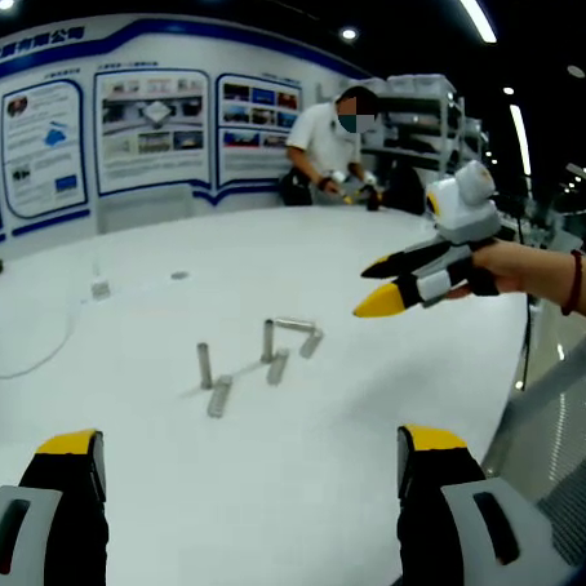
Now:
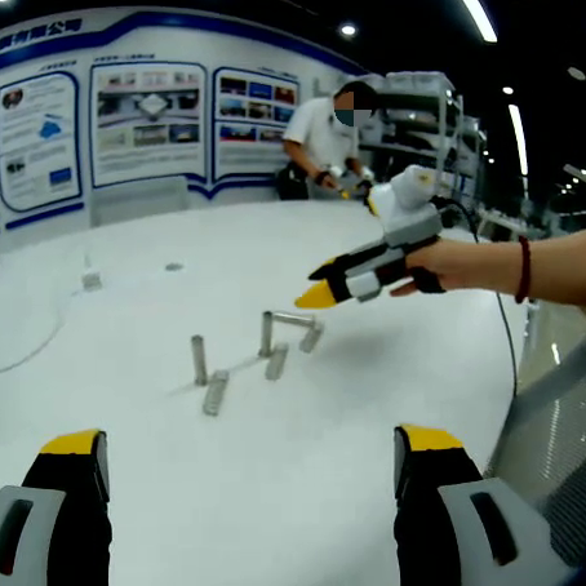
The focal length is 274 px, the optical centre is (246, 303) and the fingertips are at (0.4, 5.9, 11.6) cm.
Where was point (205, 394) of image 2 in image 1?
[210, 397]
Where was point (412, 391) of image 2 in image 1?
[410, 394]
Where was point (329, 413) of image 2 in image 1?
[330, 416]
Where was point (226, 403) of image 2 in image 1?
[230, 406]
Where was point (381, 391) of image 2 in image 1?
[380, 395]
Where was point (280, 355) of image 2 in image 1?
[281, 360]
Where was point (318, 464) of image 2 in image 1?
[317, 463]
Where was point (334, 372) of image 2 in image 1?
[335, 376]
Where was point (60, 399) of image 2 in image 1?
[69, 403]
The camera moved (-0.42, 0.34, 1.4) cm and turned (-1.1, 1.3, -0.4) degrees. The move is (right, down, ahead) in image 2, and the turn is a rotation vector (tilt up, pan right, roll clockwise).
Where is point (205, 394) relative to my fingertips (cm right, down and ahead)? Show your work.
Match in image 1: (210, 397)
Lens distortion: small
Corrected for the turn = (210, 397) rotated by (1.1, -1.3, 0.4) degrees = (203, 391)
Shift in y = 391 - 394 = -3 px, too small to triangulate
Depth ~ 27.1 cm
Right of the camera ~ -4.2 cm
Down from the camera ~ 9.4 cm
From the fingertips = (right, down, depth) - fingertips = (-4.2, 9.4, 27.1) - (0.4, 5.9, 11.6) = (-4.6, 3.5, 15.5) cm
Between the fingers? no
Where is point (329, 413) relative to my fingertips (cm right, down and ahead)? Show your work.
Match in image 1: (330, 416)
Lens distortion: too large to triangulate
Depth ~ 24.5 cm
Right of the camera ~ 8.2 cm
Down from the camera ~ 10.9 cm
From the fingertips = (right, down, depth) - fingertips = (8.2, 10.9, 24.5) - (0.4, 5.9, 11.6) = (7.8, 5.0, 12.9) cm
Between the fingers? no
